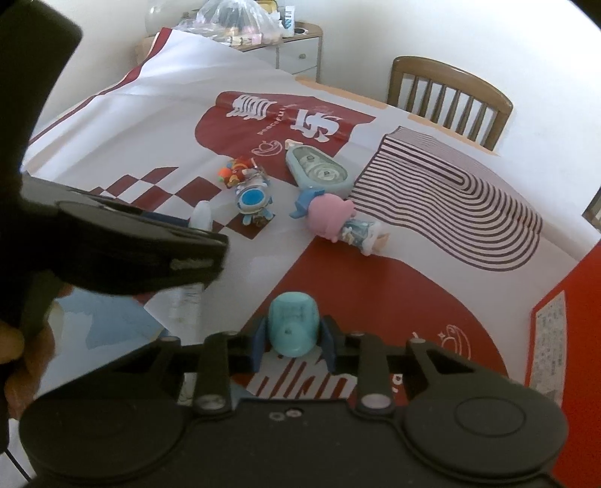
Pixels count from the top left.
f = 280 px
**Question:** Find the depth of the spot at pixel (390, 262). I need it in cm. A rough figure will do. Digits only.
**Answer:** 20

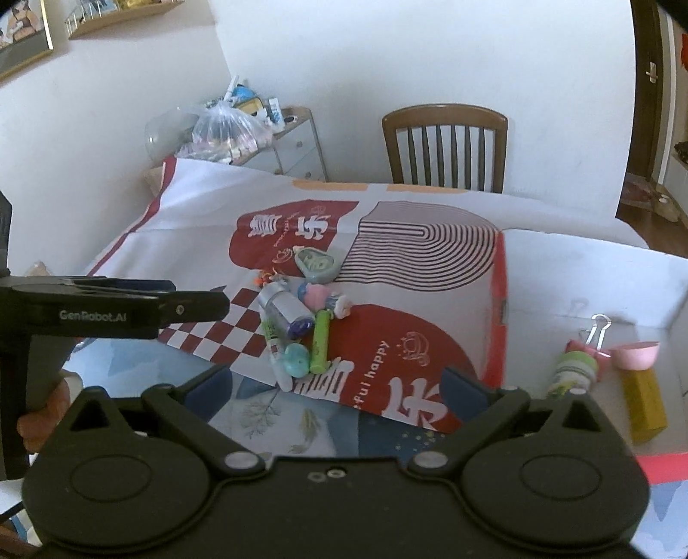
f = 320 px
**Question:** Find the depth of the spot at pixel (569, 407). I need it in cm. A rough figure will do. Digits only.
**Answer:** 7

